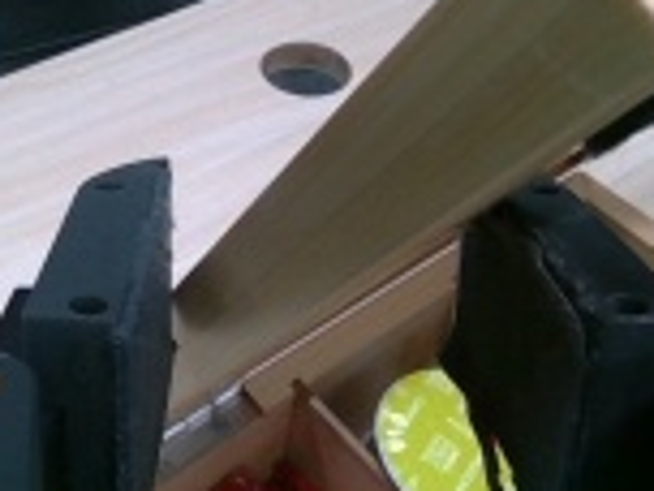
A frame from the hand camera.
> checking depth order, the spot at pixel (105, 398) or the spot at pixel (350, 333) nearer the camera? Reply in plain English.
From the camera's viewpoint, the closer of the spot at pixel (105, 398) and the spot at pixel (350, 333) is the spot at pixel (105, 398).
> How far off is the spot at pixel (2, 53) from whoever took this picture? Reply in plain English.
The distance from the camera to the spot at pixel (2, 53) is 57.7 inches.
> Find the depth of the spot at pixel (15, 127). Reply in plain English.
The image puts the spot at pixel (15, 127) at a depth of 17.6 inches.
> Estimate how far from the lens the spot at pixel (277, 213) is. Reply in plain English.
From where the picture was taken, the spot at pixel (277, 213) is about 3.7 inches away.
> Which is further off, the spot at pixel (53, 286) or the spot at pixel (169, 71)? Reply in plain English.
Ranking the spot at pixel (53, 286) and the spot at pixel (169, 71) by depth, the farther comes out as the spot at pixel (169, 71).
